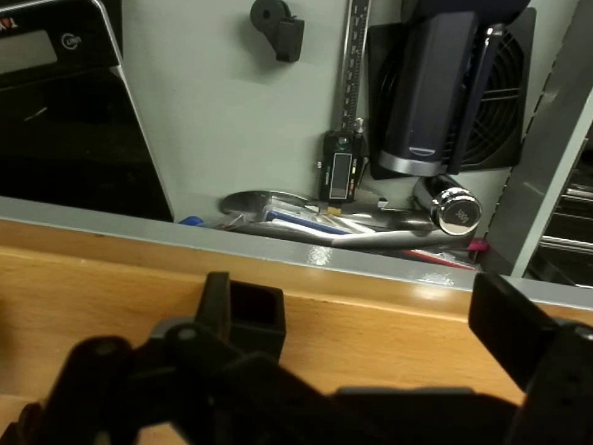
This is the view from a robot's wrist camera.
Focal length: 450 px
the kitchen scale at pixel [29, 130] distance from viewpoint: 33 cm
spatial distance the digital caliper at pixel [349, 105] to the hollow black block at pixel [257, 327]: 21 cm
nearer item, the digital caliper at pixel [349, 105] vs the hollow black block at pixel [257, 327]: the hollow black block
